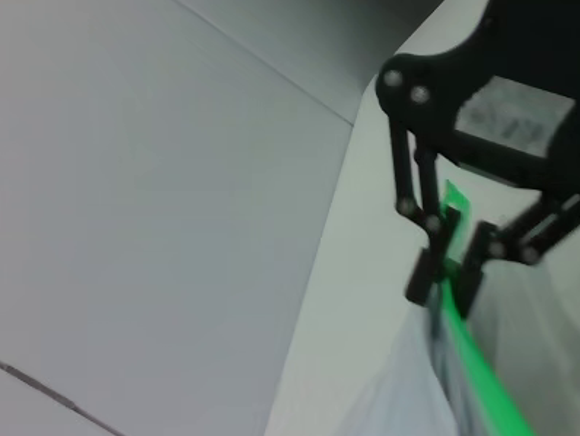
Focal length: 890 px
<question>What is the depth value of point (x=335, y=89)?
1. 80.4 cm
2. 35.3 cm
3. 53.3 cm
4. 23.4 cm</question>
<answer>1.</answer>
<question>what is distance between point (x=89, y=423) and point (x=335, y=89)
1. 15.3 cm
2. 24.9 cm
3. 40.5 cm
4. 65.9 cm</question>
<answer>3.</answer>
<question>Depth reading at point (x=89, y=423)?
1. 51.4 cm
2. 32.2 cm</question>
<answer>1.</answer>
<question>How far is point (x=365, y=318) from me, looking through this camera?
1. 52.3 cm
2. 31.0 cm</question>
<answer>1.</answer>
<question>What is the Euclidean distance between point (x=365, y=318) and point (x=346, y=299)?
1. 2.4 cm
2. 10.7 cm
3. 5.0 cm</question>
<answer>3.</answer>
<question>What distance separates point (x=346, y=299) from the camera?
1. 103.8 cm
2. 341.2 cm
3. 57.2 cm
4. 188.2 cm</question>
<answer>3.</answer>
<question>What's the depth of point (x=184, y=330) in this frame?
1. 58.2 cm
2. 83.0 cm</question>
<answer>1.</answer>
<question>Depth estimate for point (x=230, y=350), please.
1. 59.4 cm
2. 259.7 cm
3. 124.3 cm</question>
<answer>1.</answer>
